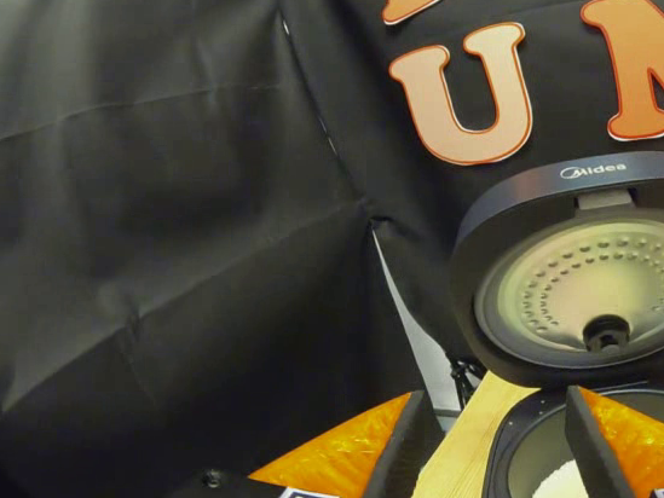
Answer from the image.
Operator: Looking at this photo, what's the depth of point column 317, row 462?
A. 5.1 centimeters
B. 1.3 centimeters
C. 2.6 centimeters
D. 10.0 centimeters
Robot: D
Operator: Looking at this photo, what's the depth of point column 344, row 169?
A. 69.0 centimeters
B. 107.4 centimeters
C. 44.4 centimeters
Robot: B
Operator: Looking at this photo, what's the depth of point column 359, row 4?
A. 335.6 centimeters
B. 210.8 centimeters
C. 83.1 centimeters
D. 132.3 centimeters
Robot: C
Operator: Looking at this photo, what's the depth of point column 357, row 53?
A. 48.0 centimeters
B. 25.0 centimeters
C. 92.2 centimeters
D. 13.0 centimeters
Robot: C
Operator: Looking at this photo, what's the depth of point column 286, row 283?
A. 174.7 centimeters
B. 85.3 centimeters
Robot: B
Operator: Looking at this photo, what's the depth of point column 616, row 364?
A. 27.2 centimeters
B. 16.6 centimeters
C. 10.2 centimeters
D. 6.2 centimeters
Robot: A
